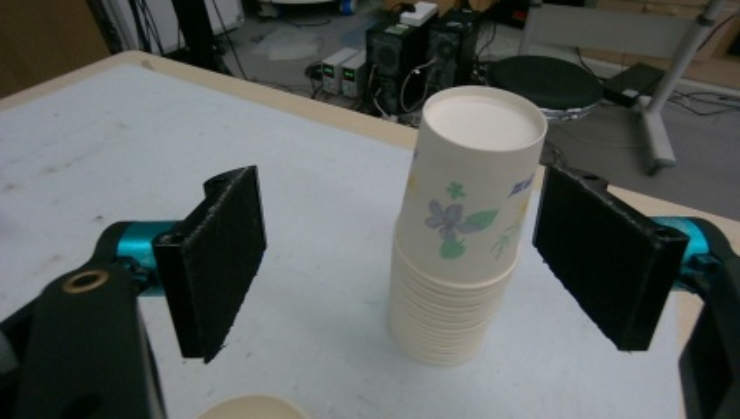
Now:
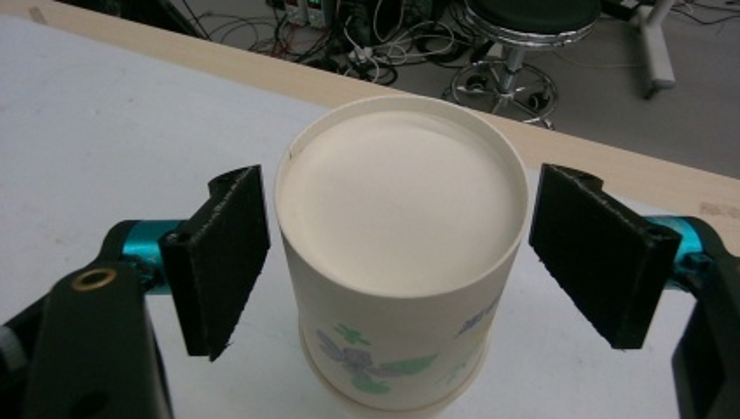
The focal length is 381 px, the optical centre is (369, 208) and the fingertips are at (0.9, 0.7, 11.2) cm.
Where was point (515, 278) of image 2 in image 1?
[529, 267]
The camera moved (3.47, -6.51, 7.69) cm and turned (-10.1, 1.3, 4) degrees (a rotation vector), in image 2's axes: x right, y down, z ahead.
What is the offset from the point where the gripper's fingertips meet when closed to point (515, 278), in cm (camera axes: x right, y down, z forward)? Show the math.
Same point in image 1: (529, 267)
Lens distortion: small
With the camera's turn undone = (529, 267) rotated by (10.1, -1.3, -4) degrees = (519, 188)
Parallax in y = 188 − 278 = -90 px
Pixels from centre = 188 − 208 = -20 px
Depth = (focal length × move down − pixels from centre × move ahead) / parallax = (381 × (-6.51) − (-20) × 7.69) / (-90) = (-2480.31 − (-153.8)) / (-90) = -2326.51 / (-90) = 25.9 cm
Right of the camera = (x − centre x) × depth / focal length = (515 − 369) × 25.9 / 381 = 9.9 cm
Down from the camera = (y − centre y) × depth / focal length = (278 − 208) × 25.9 / 381 = 4.8 cm
Offset = (right, down, depth) − fingertips = (9.9, 4.8, 25.9) − (0.9, 0.7, 11.2) = (9.0, 4.1, 14.7) cm
Would closing now pinch that exact spot? no
